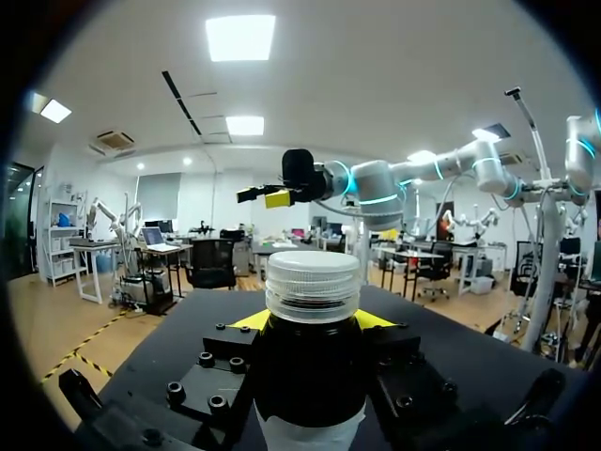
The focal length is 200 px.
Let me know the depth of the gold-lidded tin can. This photo doesn't show any gold-lidded tin can.
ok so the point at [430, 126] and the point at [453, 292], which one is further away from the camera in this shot Probably the point at [453, 292].
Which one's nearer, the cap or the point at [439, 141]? The cap, I think.
